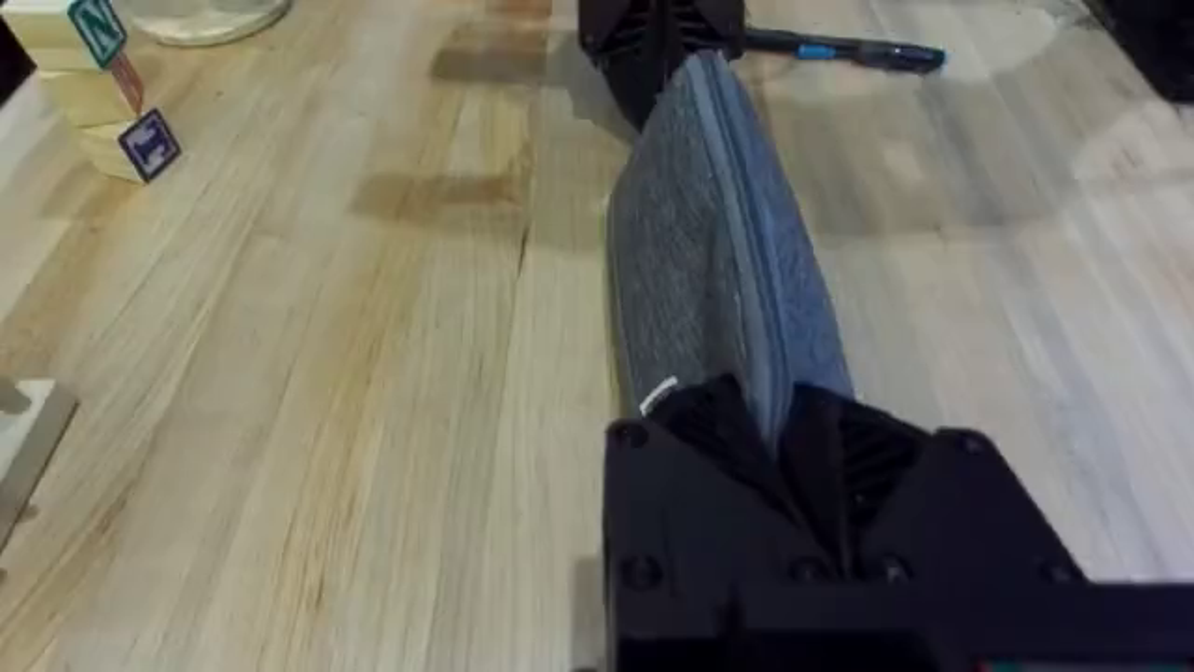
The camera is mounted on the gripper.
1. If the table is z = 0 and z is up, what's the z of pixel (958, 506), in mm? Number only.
155
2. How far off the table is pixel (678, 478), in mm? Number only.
149
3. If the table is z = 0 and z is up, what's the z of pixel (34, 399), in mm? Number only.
17
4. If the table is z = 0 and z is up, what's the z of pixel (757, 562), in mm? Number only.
158
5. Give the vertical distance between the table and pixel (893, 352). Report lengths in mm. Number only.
0
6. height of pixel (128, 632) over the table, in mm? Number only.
0
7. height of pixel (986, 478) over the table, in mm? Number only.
152
